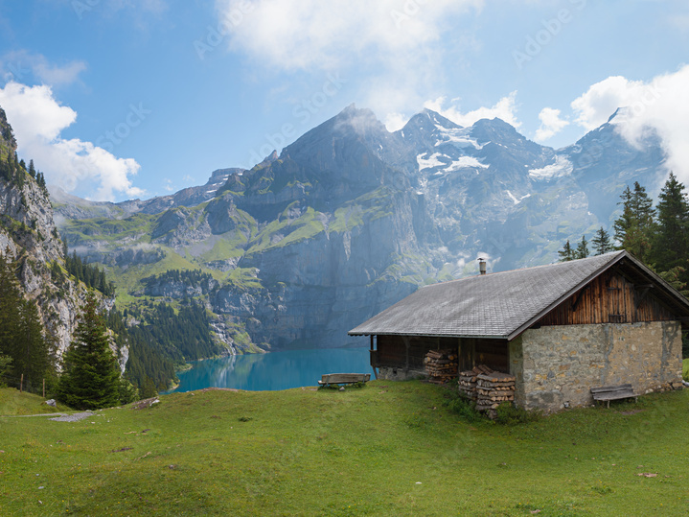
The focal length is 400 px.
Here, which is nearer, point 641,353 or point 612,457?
point 612,457

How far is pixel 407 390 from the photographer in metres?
20.3

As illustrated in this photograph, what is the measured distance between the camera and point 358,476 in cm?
1128

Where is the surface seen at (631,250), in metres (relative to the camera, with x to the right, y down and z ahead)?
(32.80, -0.86, 45.35)

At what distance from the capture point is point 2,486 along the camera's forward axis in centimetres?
923

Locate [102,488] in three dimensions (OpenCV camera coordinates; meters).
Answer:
(-5.54, 5.27, 9.18)

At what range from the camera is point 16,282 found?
57758mm

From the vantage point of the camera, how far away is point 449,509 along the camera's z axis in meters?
8.97

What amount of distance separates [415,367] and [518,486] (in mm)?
13651

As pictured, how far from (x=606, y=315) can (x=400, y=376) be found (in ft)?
40.4

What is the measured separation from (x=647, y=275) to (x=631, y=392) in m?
5.41

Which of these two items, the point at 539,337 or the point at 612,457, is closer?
the point at 612,457

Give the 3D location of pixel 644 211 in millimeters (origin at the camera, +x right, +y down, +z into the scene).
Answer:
(42286, -6586, 55845)

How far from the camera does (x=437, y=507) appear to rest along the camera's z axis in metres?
9.09

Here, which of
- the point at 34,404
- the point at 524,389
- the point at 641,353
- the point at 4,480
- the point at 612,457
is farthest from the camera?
the point at 34,404

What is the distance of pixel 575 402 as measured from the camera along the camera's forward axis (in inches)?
658

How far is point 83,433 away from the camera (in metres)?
16.1

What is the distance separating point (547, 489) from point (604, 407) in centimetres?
905

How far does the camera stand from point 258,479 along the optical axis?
33.4 feet

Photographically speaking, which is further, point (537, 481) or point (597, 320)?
point (597, 320)

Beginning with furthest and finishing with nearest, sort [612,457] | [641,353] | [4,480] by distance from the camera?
[641,353] > [612,457] > [4,480]

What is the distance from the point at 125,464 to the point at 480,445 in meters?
11.4

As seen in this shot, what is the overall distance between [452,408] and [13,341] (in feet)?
171
